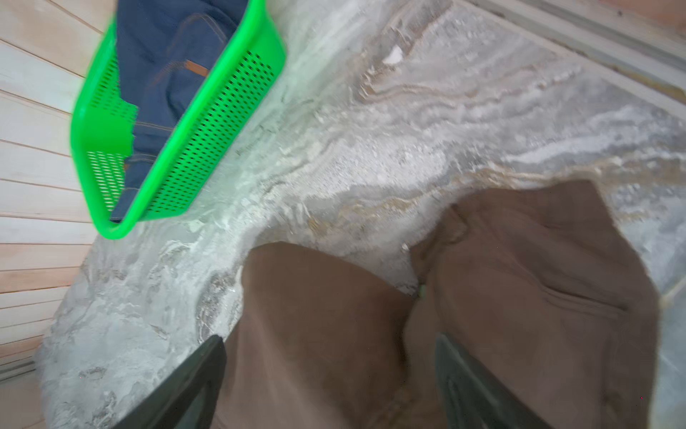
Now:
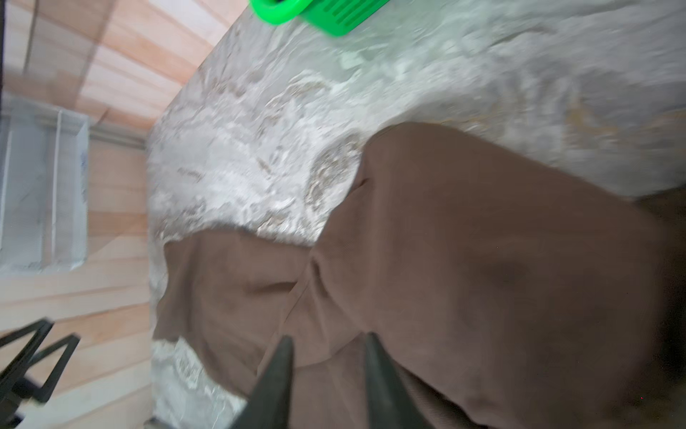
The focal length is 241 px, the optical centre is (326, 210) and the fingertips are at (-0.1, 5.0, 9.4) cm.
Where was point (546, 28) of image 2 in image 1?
[281, 181]
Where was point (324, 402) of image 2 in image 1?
out of view
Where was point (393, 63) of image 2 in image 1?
[220, 220]
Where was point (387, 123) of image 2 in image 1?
[232, 259]
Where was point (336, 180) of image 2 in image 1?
[214, 315]
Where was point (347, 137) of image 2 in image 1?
[211, 279]
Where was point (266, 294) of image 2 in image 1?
out of view
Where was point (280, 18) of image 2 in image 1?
[121, 234]
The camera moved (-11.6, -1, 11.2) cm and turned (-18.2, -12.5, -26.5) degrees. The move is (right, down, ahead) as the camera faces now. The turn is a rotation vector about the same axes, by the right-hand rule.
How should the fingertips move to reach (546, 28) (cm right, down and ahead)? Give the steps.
Match in image 1: (281, 181)
Lens distortion: small
Without the rotation = (281, 181) rotated by (18.2, 12.5, 26.5) degrees = (369, 94)
Disparity in x = 369 - 546 = -177 px
Pixels from centre = 369 - 326 = 43 px
Depth = (focal length * move right - pixels from centre * move ahead) / disparity = (241 * (-11.6) - 43 * 11.2) / (-177) = (-2795.6 - 481.6) / (-177) = -3277.2 / (-177) = 18.5 cm
Right of the camera ≈ 17.0 cm
Down from the camera ≈ -13.1 cm
From the fingertips = (right, down, depth) - fingertips = (17.0, -13.1, 18.5) - (-0.1, 5.0, 9.4) = (17.1, -18.1, 9.1) cm
Between the fingers? no
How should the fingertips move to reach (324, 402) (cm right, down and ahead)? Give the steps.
Match in image 1: out of view, so can't triangulate
Depth by eye ≈ 26.2 cm
Right of the camera ≈ -0.2 cm
Down from the camera ≈ 19.7 cm
From the fingertips = (right, down, depth) - fingertips = (-0.2, 19.7, 26.2) - (-0.1, 5.0, 9.4) = (-0.1, 14.7, 16.8) cm
Between the fingers? no
